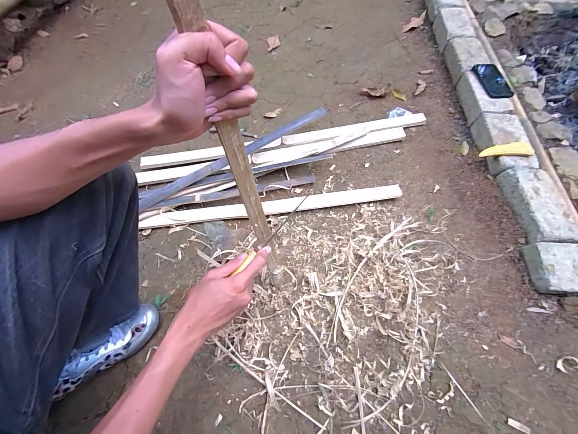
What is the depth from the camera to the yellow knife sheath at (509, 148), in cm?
73.4
